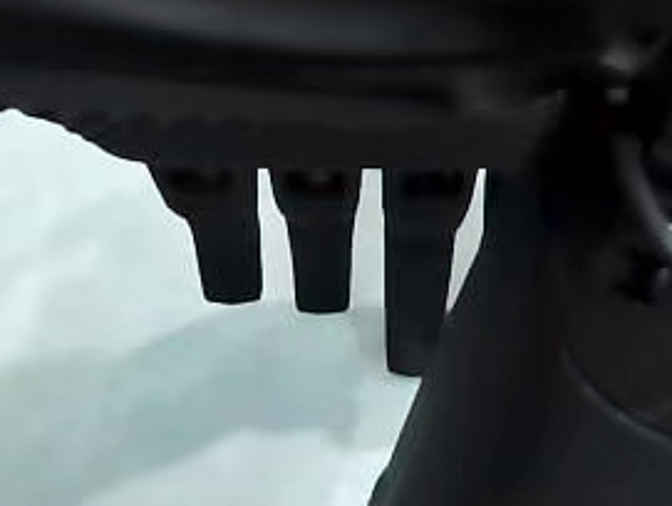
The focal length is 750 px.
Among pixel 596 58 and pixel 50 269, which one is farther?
pixel 50 269

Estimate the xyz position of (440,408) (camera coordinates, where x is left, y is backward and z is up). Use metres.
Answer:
(-0.010, -0.073, -0.016)

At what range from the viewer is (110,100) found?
0.07m

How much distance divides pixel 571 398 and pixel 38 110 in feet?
0.17

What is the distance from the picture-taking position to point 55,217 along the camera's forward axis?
0.26 metres

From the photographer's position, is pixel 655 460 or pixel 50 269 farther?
pixel 50 269

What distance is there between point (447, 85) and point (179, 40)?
0.79 inches

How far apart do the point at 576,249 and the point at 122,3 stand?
3.7 centimetres

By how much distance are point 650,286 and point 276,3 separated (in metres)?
0.03

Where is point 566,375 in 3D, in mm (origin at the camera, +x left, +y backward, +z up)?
(-19, -58, -10)

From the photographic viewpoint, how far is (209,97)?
0.06 meters

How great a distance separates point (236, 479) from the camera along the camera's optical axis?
244mm

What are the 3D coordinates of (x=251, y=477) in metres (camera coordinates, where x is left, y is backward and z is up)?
(0.028, -0.242, -0.074)

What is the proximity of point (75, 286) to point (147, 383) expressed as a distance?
41 millimetres

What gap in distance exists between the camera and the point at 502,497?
0.213ft

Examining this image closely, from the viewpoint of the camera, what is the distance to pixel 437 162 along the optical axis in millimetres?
70

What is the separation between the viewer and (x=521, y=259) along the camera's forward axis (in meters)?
0.06

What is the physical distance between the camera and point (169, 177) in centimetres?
12.0

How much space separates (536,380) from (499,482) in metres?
0.01

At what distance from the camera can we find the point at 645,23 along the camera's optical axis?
0.05 metres
